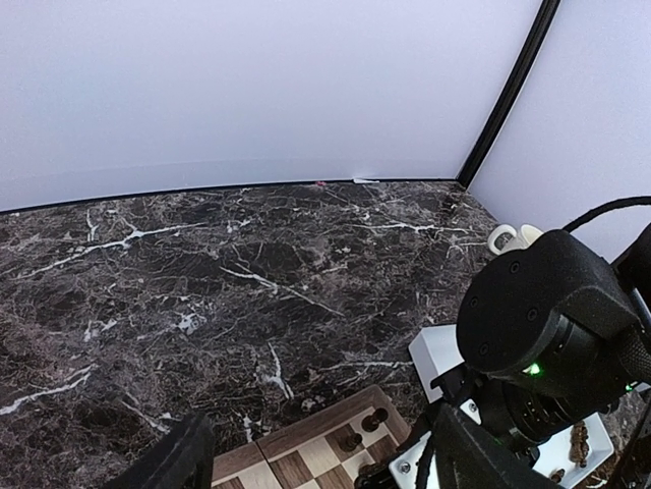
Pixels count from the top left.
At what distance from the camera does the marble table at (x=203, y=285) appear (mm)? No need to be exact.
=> 414
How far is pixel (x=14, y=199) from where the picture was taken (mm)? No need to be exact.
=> 411
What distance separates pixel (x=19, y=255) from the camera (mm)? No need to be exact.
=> 352
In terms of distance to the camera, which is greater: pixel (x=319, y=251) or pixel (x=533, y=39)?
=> pixel (x=533, y=39)
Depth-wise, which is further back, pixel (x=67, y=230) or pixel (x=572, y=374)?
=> pixel (x=67, y=230)
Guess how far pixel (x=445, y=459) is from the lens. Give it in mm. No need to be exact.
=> 78
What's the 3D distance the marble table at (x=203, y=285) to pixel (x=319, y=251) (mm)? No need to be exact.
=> 181
